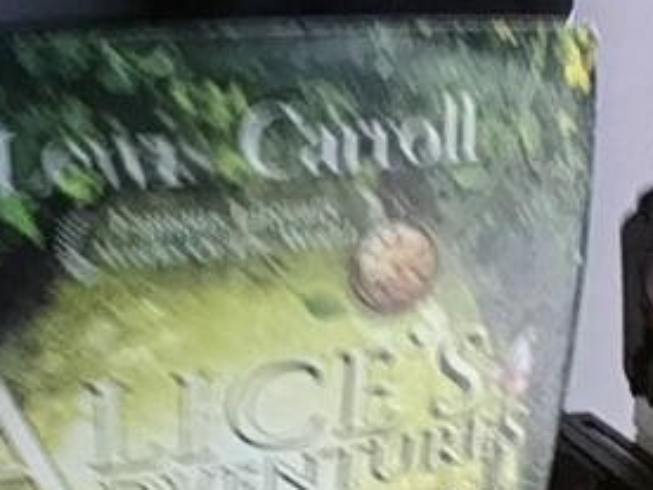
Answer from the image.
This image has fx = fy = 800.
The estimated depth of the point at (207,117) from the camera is 115 mm.
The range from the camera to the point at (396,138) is 128 mm.
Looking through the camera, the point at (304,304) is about 128 mm away.
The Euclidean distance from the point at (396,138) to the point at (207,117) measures 32 mm.
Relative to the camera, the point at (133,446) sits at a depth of 122 mm.
